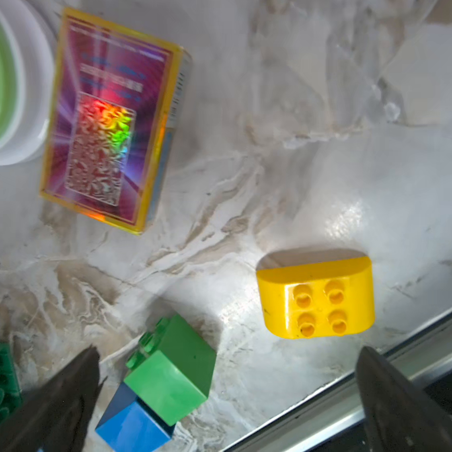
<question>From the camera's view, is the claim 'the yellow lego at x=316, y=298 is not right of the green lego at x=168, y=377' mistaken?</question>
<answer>yes</answer>
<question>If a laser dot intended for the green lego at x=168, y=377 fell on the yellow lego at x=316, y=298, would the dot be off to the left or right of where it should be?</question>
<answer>right</answer>
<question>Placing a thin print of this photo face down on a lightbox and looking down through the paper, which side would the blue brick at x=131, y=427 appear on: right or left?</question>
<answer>right</answer>
